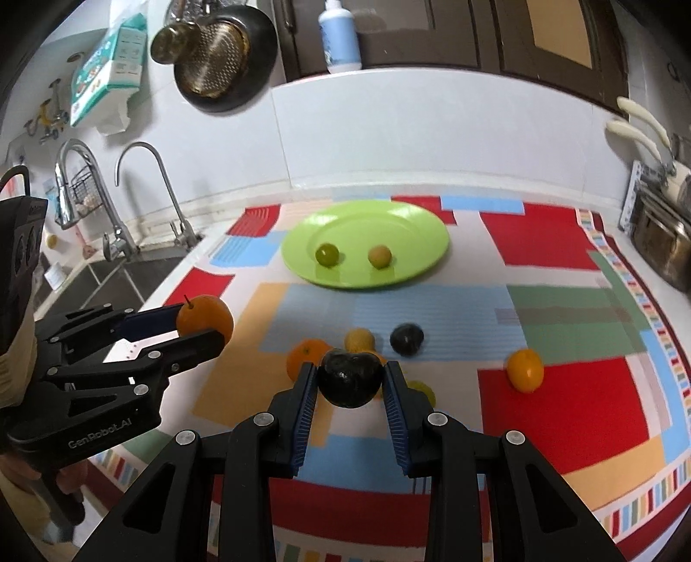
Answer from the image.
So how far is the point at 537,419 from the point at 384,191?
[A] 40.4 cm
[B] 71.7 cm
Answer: [A]
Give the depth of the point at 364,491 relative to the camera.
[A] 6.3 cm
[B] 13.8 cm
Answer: [B]
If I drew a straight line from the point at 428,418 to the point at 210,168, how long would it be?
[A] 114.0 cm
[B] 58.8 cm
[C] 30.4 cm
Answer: [B]
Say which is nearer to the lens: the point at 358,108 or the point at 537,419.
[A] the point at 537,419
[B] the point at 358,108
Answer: [A]
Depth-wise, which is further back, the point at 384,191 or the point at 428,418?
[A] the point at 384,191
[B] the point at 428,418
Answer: [A]
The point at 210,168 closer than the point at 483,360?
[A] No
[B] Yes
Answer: [A]
